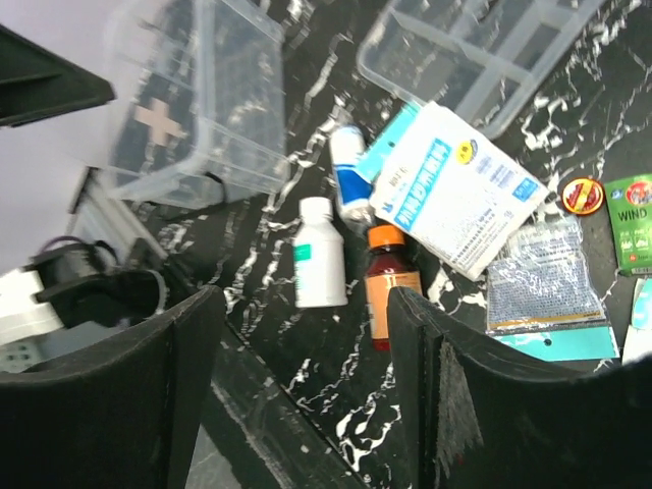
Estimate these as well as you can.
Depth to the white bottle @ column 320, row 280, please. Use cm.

35 centimeters.

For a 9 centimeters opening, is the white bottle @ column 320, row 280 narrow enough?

Yes

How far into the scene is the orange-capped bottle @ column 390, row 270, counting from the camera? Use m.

Around 0.31 meters.

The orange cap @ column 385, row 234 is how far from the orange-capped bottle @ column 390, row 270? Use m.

About 0.03 meters.

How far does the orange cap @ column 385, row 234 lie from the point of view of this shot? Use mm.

About 323 millimeters.

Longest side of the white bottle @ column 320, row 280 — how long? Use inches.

4 inches.

